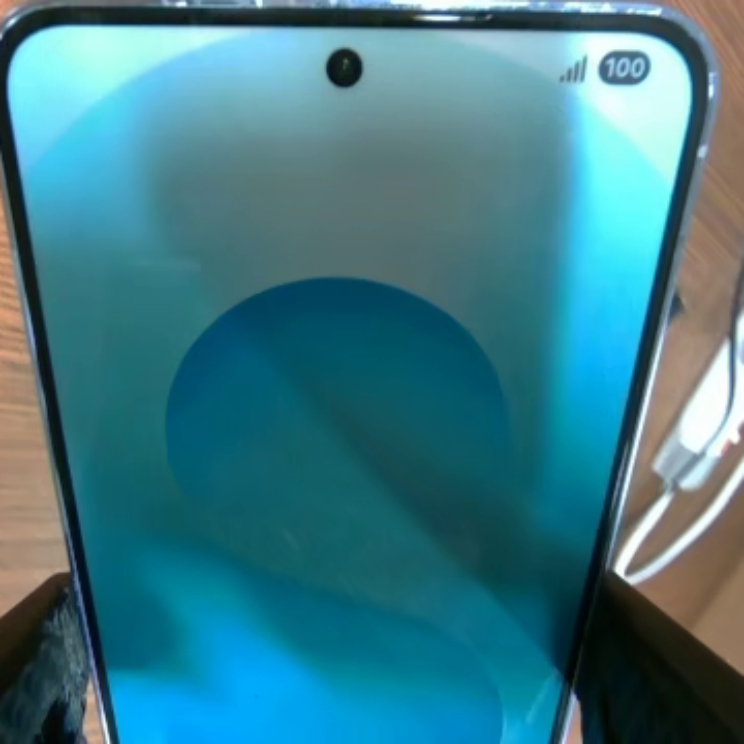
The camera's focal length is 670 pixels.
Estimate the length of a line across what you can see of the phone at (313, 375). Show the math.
Actual size ≈ 6.9 cm
Opposite edges: (38, 375), (649, 375)
Apparent size = 649 − 38 = 611 px
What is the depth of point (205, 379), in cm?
7.5
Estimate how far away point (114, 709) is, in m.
0.09
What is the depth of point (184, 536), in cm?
8.4
